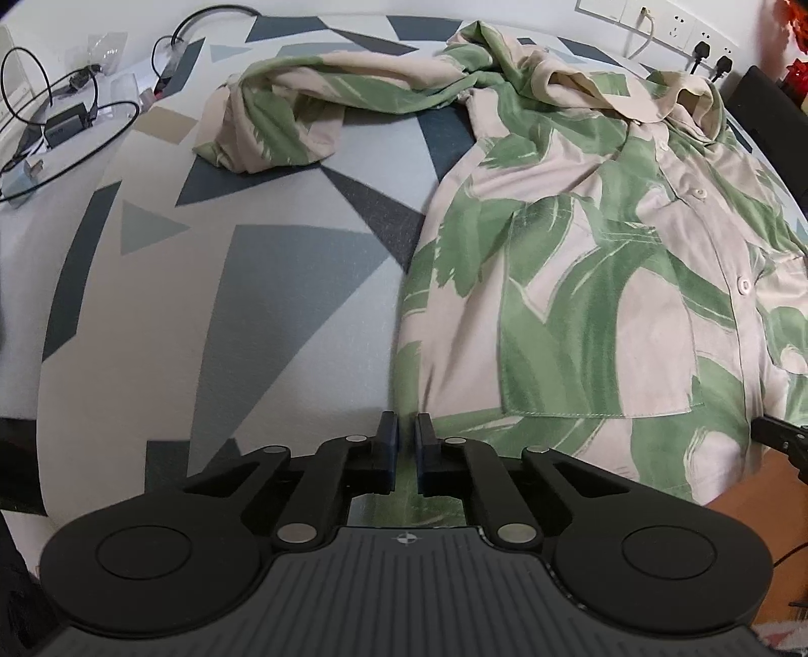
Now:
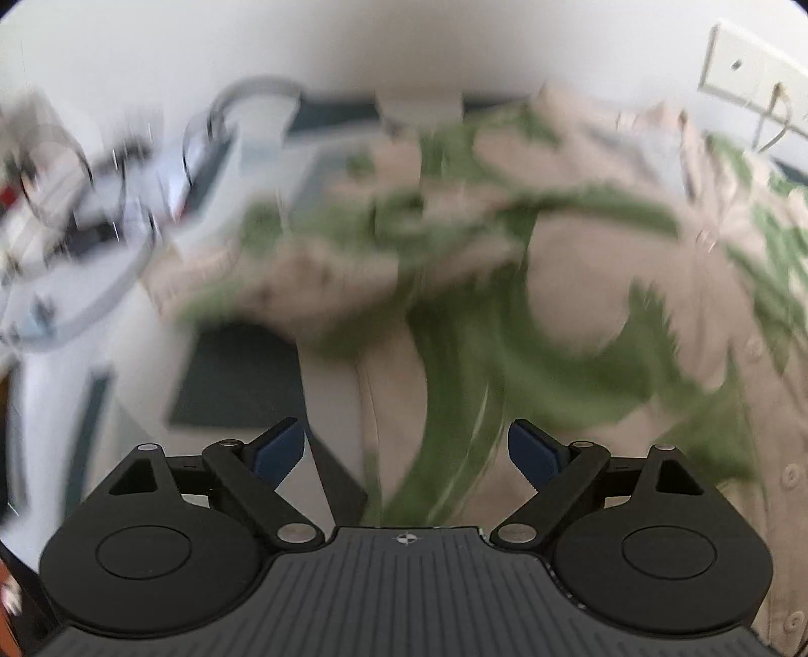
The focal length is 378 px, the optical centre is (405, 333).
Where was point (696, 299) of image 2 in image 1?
[578, 107]
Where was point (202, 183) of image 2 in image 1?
[175, 74]
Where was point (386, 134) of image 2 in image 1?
[335, 35]
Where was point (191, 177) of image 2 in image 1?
[160, 77]
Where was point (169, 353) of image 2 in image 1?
[176, 160]
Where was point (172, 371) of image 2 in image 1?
[182, 168]
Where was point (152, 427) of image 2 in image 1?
[164, 206]
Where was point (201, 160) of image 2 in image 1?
[168, 65]
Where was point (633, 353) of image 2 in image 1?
[541, 123]
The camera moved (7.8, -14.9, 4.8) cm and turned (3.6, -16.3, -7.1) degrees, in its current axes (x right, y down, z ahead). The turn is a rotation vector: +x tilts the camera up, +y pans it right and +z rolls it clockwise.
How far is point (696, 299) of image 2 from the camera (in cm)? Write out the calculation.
In image 1: (578, 107)
Lens distortion: too large to triangulate
Estimated depth ≈ 18.4 cm
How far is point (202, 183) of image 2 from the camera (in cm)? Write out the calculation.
In image 1: (175, 74)
Lens distortion: too large to triangulate
Estimated depth ≈ 32.9 cm
